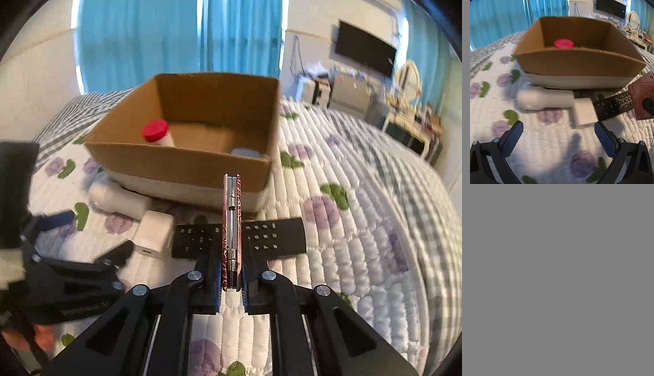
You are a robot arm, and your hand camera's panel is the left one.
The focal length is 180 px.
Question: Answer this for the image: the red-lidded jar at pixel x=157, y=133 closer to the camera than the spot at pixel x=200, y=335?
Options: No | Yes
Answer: No

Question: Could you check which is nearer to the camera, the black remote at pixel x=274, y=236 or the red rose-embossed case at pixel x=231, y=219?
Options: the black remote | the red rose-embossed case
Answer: the red rose-embossed case

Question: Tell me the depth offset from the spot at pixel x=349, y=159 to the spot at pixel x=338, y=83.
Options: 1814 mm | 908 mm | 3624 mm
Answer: 908 mm

